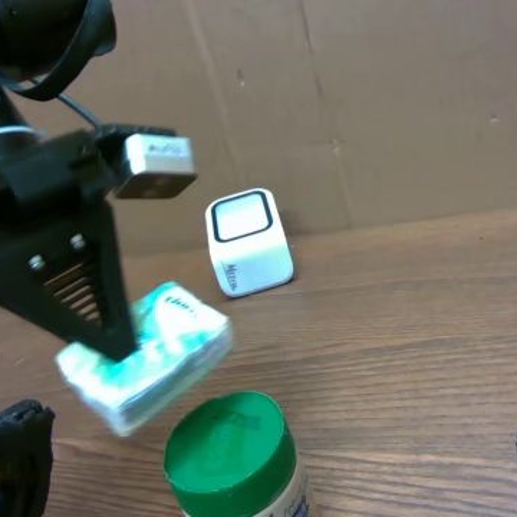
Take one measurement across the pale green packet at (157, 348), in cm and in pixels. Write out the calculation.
Real span ≈ 7.5 cm
Endpoints: (83, 400), (213, 309)
Span in the image = √((213 − 83)² + (400 − 309)²) = 159 px
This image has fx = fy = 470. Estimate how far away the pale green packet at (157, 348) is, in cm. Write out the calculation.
Depth = focal length × real span / span in the image = 470 × 7.5 / 159 = 22.2 cm
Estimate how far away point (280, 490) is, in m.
0.220
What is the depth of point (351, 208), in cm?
64.6
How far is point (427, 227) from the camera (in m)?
0.597
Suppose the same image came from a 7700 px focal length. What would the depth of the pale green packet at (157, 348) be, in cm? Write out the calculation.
Depth = focal length × real span / span in the image = 7700 × 7.5 / 159 = 363.2 cm
